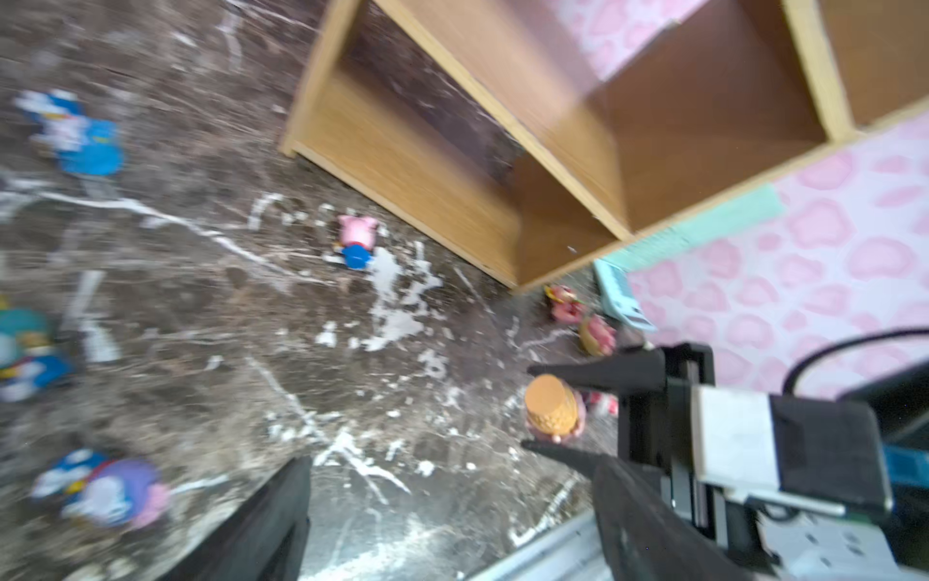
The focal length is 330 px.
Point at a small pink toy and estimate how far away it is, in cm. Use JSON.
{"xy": [356, 236], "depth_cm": 30.4}
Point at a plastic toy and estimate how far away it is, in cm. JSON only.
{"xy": [569, 309], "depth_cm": 48.4}
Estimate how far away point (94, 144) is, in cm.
20.3
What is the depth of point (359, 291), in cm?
31.4
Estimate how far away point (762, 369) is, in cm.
64.0
